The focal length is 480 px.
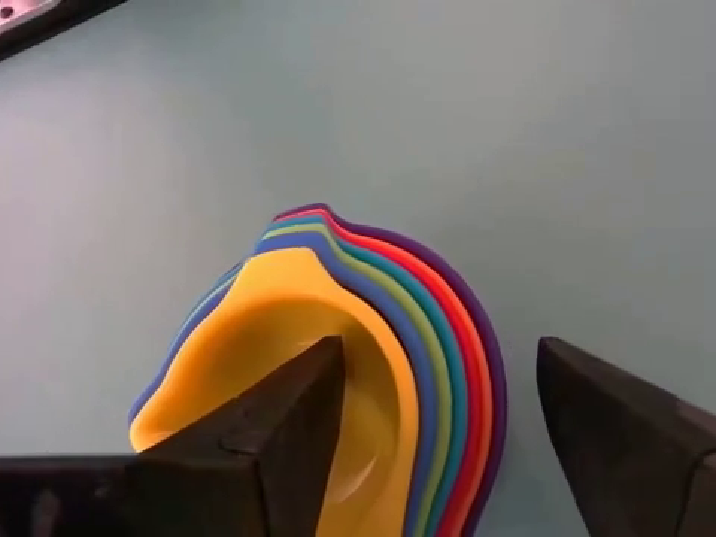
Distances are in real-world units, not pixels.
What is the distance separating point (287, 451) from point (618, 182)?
0.454ft

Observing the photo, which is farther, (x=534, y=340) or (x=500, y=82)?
(x=500, y=82)

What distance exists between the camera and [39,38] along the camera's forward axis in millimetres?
312

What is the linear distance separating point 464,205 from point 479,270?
0.026 m

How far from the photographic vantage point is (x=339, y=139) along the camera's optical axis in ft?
0.659

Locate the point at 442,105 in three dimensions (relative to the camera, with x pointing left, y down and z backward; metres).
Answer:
(-0.034, -0.065, -0.190)

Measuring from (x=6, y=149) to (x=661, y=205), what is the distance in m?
0.321

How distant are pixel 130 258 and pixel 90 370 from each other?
48 mm

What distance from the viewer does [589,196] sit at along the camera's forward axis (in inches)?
6.07

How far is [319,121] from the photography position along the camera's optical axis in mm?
209

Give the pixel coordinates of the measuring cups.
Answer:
[424, 319]

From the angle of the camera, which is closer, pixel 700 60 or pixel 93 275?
pixel 700 60

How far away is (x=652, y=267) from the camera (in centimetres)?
13.8

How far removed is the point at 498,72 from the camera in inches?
7.37

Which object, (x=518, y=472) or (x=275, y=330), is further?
(x=518, y=472)

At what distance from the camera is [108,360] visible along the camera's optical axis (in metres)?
0.197

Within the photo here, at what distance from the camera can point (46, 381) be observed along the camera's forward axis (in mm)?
203

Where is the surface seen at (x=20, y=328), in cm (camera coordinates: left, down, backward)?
(14.6, 2.6, -22.1)
